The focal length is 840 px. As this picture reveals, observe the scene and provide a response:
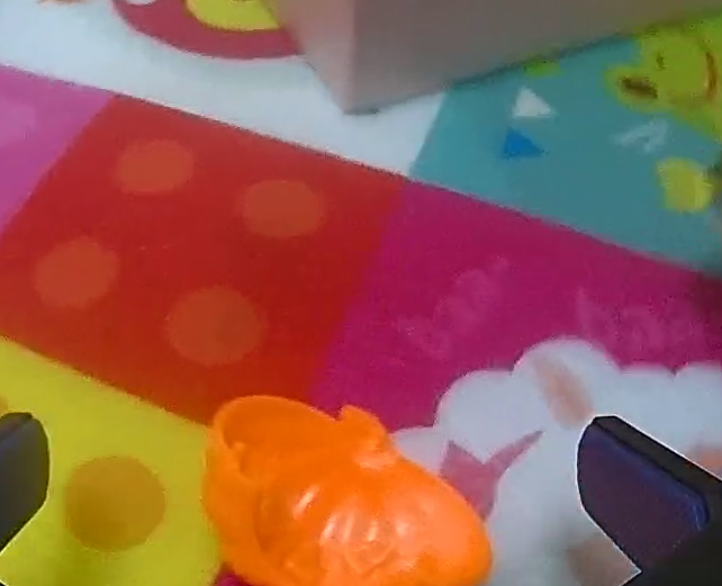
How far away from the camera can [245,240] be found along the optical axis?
228 mm

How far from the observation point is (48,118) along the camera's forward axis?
9.98 inches

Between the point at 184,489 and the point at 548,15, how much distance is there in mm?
194

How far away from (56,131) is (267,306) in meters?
0.097

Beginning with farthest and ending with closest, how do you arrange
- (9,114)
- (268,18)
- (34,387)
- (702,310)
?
(268,18) → (9,114) → (702,310) → (34,387)

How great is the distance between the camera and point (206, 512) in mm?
167

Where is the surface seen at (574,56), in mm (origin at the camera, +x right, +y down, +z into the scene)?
(78, -84, 289)

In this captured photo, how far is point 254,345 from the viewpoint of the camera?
0.207 meters

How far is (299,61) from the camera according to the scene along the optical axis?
0.280 meters

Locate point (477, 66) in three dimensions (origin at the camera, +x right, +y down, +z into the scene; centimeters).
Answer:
(4.0, -7.6, 27.5)

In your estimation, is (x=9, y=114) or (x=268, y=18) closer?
(x=9, y=114)

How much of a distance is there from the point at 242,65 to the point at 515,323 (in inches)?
5.17

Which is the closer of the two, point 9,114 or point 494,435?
point 494,435

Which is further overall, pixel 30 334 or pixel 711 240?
pixel 711 240

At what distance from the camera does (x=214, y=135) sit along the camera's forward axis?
25.2 cm

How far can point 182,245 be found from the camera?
0.225 metres

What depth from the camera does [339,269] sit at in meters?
0.224

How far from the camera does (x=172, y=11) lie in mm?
296

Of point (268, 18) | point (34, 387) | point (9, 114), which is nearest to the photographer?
point (34, 387)

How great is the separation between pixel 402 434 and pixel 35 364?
0.092 metres

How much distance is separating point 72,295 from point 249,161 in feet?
0.223

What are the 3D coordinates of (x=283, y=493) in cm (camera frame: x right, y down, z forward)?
(-1.5, 3.9, 16.1)

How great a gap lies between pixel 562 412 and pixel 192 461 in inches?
3.51
